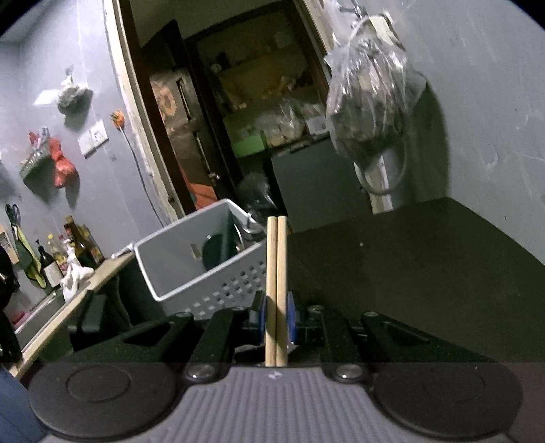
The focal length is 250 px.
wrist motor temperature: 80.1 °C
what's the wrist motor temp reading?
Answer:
80.1 °C
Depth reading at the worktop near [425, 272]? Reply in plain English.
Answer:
Close to 0.309 metres.
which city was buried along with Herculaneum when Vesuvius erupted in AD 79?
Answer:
Pompeii was buried in the same eruption.
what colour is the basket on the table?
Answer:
The basket is white.
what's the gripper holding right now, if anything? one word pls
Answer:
Nothing
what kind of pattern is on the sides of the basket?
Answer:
rows of small holes
